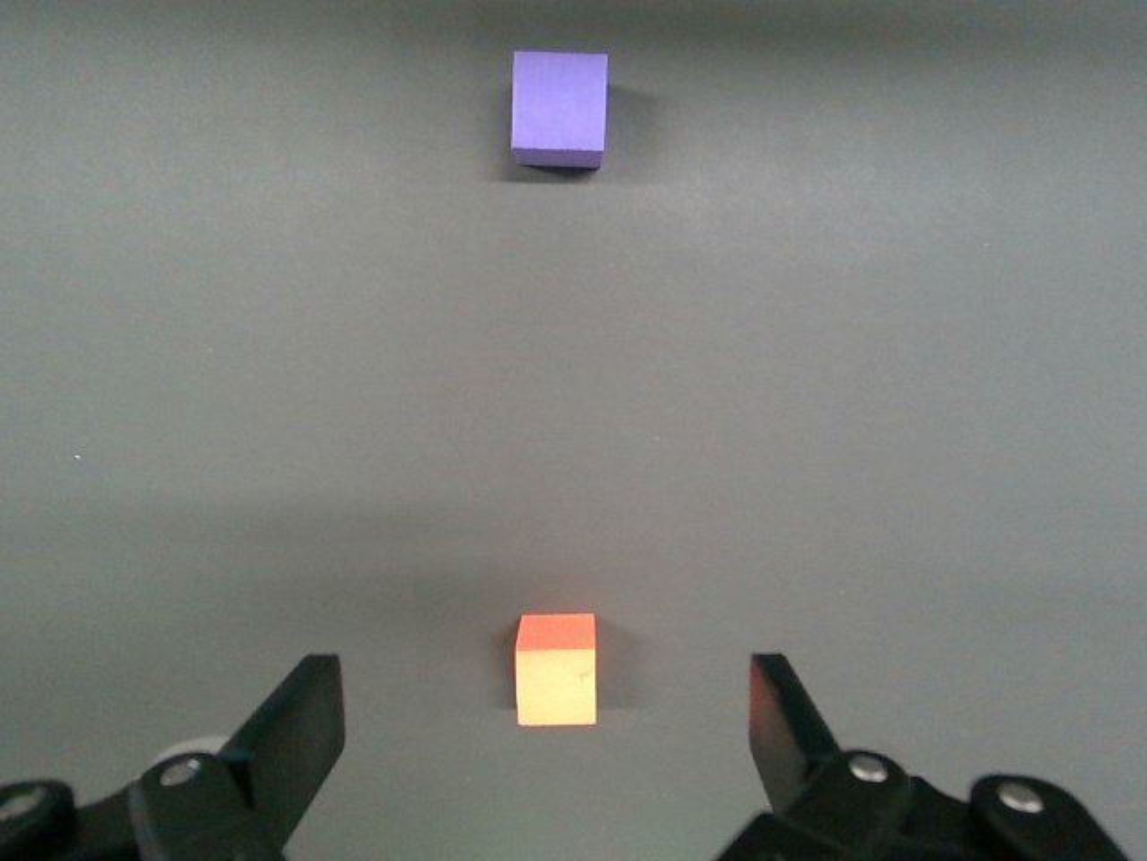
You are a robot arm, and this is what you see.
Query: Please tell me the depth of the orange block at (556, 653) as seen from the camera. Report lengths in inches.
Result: 20 in
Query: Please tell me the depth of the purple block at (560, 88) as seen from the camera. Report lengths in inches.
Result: 17 in
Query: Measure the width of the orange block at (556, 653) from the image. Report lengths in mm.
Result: 58 mm
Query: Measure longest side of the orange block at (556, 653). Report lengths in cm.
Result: 8 cm
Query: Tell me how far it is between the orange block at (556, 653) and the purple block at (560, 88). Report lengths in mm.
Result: 394 mm
